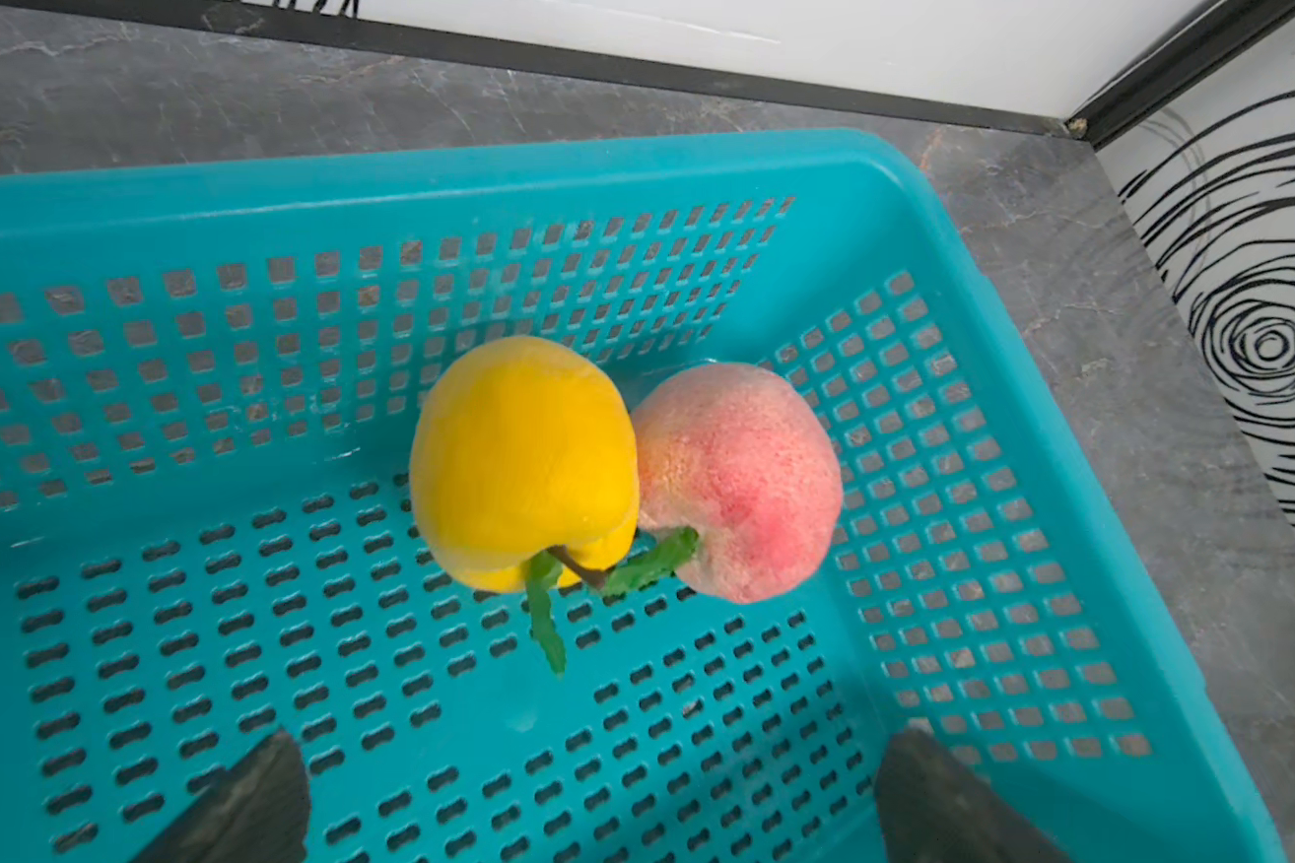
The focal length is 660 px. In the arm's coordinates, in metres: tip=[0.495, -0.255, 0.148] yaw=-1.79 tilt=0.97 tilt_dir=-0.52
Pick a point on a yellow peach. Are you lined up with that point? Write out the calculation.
Yellow peach: at (520, 461)
Going straight down, the gripper lands at: (418, 738)
Error right in the image: about 0.009 m
Error up in the image: about 0.066 m
Image right, in the arm's axes = (cos(yaw), sin(yaw)) = (cos(-1.79), sin(-1.79)) = (-0.217, -0.976)
Image up, in the arm's axes = (-sin(yaw), cos(yaw)) = (0.976, -0.217)
Move = error right * image right + error up * image up = 0.009 * (-0.217, -0.976) + 0.066 * (0.976, -0.217) = (0.062, -0.023) m
Goal = tip + move = (0.495, -0.255) + (0.062, -0.023) = (0.557, -0.278) m
Distance to move = sqrt(0.062^2 + (-0.023)^2) = 0.066 m
Lined up (within 0.02 m)? 0.066 >= 0.02, so no
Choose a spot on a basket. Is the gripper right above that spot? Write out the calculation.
Basket: at (367, 186)
Going straight down, the gripper lands at: (418, 738)
Error right in the image: about -0.042 m
Error up in the image: about 0.111 m
Image right, in the arm's axes = (cos(yaw), sin(yaw)) = (cos(-1.79), sin(-1.79)) = (-0.217, -0.976)
Image up, in the arm's axes = (-sin(yaw), cos(yaw)) = (0.976, -0.217)
Move = error right * image right + error up * image up = -0.042 * (-0.217, -0.976) + 0.111 * (0.976, -0.217) = (0.117, 0.017) m
Goal = tip + move = (0.495, -0.255) + (0.117, 0.017) = (0.612, -0.238) m
Distance to move = sqrt(0.117^2 + 0.017^2) = 0.118 m
Lined up (within 0.02 m)? 0.118 >= 0.02, so no
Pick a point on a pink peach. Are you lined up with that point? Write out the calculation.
Pink peach: at (741, 483)
Going straight down, the gripper lands at: (418, 738)
Error right in the image: about 0.080 m
Error up in the image: about 0.067 m
Image right, in the arm's axes = (cos(yaw), sin(yaw)) = (cos(-1.79), sin(-1.79)) = (-0.217, -0.976)
Image up, in the arm's axes = (-sin(yaw), cos(yaw)) = (0.976, -0.217)
Move = error right * image right + error up * image up = 0.080 * (-0.217, -0.976) + 0.067 * (0.976, -0.217) = (0.048, -0.093) m
Goal = tip + move = (0.495, -0.255) + (0.048, -0.093) = (0.543, -0.348) m
Distance to move = sqrt(0.048^2 + (-0.093)^2) = 0.105 m
Lined up (within 0.02 m)? 0.105 >= 0.02, so no
